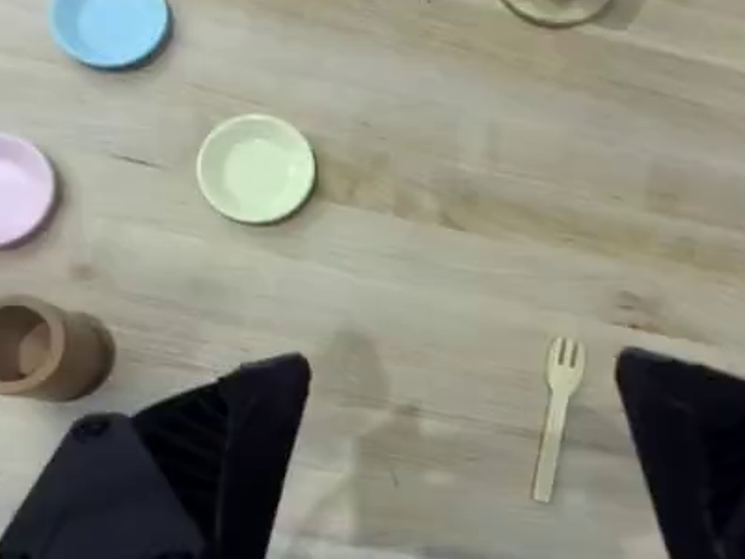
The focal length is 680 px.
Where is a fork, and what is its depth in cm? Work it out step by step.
Location: (555, 440)
Opposite edges: (542, 502), (569, 339)
Apparent size = sqrt((569 - 542)^2 + (502 - 339)^2) = 165 px
True size ≈ 11.4 cm
Depth = focal length * true size / apparent size = 680 * 11.4 / 165 = 47.0 cm
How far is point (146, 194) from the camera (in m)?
0.469
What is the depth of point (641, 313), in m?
0.493
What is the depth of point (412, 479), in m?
0.452
